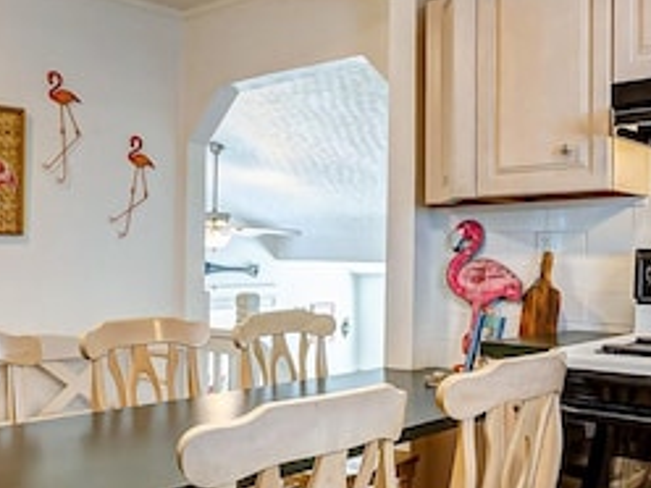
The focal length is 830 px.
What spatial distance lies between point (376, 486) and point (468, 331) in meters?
1.58

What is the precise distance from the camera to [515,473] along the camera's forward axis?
6.20 ft

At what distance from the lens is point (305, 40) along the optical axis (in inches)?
145

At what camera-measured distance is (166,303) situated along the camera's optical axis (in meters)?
4.17

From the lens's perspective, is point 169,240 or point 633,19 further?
point 169,240

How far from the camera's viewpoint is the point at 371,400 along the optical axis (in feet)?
4.36

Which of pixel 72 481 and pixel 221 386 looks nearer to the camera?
pixel 72 481

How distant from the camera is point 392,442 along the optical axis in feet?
4.61

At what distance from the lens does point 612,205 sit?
8.82 ft

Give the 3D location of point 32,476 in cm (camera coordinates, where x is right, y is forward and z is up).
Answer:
(-52, 143, -41)

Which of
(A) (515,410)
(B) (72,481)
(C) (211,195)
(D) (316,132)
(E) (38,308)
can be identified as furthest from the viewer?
(C) (211,195)

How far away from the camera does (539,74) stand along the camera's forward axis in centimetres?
256

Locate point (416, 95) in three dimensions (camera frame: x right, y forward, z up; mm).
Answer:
(315, 2951, 513)

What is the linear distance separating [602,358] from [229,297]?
5.55 meters

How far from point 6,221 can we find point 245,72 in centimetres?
128

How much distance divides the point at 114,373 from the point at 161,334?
19 centimetres

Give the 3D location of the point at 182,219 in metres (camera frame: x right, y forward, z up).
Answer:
(-0.73, 4.22, 0.12)

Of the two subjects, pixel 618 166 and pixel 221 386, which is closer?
pixel 618 166

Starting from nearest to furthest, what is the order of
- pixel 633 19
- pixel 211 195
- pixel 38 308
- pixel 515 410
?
1. pixel 515 410
2. pixel 633 19
3. pixel 38 308
4. pixel 211 195

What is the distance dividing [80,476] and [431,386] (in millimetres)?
1251

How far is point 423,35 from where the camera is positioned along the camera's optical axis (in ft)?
9.84

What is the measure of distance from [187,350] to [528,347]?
105 cm

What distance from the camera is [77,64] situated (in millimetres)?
3855
